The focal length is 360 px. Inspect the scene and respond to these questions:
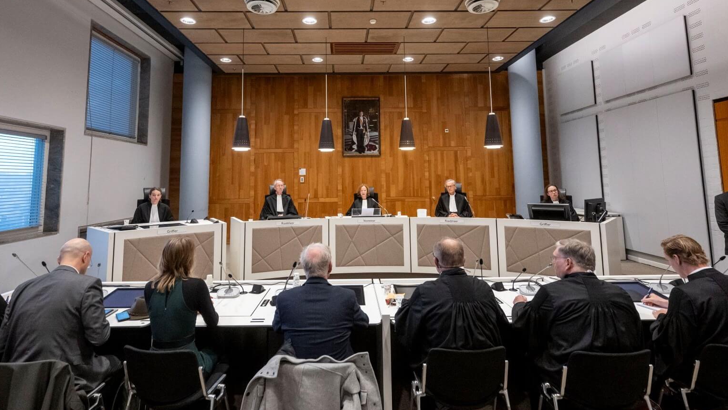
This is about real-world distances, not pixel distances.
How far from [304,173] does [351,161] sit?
3.41ft

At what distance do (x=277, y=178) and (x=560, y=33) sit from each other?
20.6 feet

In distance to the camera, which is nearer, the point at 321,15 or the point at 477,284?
the point at 477,284

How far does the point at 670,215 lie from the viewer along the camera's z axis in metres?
5.12

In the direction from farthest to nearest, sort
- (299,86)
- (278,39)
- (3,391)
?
(299,86) > (278,39) > (3,391)

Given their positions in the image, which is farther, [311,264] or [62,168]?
[62,168]

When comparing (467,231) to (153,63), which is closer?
(467,231)

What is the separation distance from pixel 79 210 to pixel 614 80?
837 cm

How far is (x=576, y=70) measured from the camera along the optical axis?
6.68 metres

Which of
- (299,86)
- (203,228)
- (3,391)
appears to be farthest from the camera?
(299,86)

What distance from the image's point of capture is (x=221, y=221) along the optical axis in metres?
4.28

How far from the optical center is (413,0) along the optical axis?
4.36 metres

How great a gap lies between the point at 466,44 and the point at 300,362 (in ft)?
19.3

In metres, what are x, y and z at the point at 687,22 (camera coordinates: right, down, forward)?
(4.34, -2.45, 4.73)

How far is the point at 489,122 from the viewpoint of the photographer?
5.30m

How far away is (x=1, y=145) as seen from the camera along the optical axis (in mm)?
3926

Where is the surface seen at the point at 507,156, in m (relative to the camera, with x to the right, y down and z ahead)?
(3.09, -1.04, 7.65)

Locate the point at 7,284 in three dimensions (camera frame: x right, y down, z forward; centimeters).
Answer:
(-384, 85, 387)

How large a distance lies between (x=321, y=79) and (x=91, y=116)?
4147mm

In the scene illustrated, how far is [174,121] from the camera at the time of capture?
23.7 feet

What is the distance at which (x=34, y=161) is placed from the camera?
14.2 feet

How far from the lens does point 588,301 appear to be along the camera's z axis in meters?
1.82

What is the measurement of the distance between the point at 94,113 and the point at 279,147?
10.6 ft
